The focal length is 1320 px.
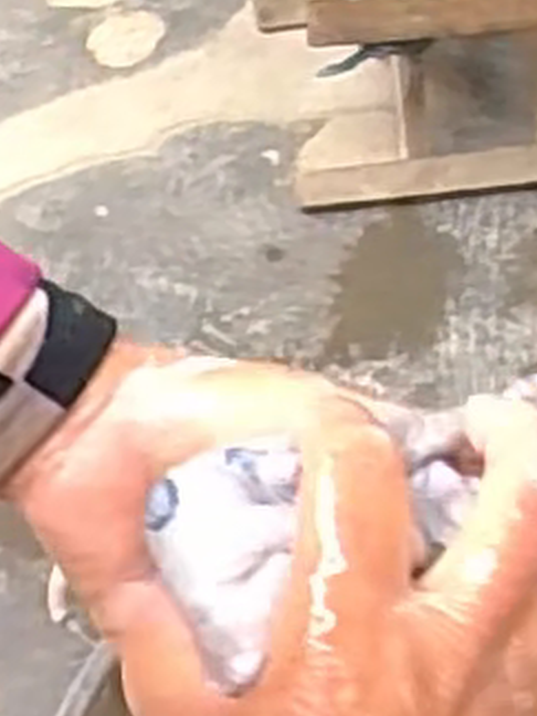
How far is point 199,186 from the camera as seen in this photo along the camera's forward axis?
969mm

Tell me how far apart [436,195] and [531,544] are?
68.8 centimetres

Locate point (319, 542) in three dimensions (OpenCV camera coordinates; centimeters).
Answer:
(1.1, 3.8, 27.3)

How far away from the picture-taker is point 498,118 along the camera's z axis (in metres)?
1.009

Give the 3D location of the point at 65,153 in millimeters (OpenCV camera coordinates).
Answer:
(-153, -154, 997)

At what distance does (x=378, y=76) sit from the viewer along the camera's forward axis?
1.027 meters

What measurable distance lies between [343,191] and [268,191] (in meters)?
0.056

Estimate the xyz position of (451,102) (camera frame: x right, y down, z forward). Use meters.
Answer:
(0.144, -0.200, 1.018)

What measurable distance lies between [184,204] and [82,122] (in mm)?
122

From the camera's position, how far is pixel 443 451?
0.330 m

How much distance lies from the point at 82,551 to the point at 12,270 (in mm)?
76

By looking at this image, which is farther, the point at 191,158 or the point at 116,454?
the point at 191,158

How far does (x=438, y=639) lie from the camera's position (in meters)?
0.267

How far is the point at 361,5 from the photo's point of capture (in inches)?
32.03

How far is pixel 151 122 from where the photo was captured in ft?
3.319

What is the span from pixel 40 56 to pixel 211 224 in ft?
0.782

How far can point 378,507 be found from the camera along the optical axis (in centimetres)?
27.3

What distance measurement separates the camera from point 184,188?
0.968 metres

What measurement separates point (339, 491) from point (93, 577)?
10.5 centimetres
